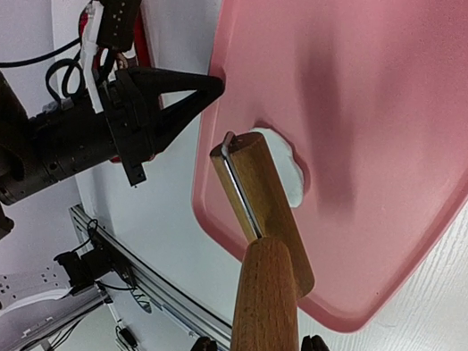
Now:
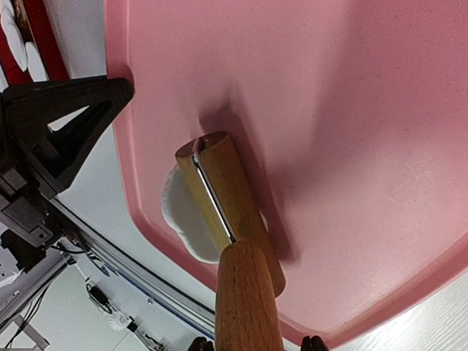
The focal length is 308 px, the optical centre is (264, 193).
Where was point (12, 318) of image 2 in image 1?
[40, 340]
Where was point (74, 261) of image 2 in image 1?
[111, 300]
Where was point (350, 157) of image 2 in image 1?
[371, 190]
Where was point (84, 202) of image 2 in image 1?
[146, 238]
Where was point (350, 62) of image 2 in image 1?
[371, 133]
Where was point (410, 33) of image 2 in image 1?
[402, 116]
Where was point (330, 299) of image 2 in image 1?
[356, 306]
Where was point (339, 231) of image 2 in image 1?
[365, 244]
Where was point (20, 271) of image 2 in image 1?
[70, 290]
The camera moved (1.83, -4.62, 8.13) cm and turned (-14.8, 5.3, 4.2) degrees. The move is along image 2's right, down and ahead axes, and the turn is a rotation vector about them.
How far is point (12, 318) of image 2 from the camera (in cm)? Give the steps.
Match in image 1: (40, 340)
Lens distortion: too large to triangulate
Depth ≈ 60.5 cm
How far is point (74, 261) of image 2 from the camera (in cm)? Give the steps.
Match in image 1: (111, 300)
Lens distortion: too large to triangulate
Depth ≈ 76.2 cm
